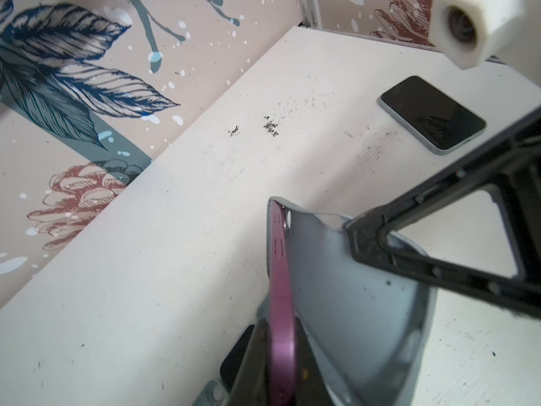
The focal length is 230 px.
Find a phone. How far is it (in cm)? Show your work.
Pixel: (439, 121)
Opposite edges: (389, 89), (467, 142)
Size in the image = √((467 − 389)² + (142 − 89)²) = 94 px
Physical size ≈ 14.8 cm
Depth = focal length × physical size ÷ size in the image = 230 × 14.8 ÷ 94 = 36.2 cm
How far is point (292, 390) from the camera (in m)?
0.07
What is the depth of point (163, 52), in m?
0.50
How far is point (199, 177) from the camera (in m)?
0.48
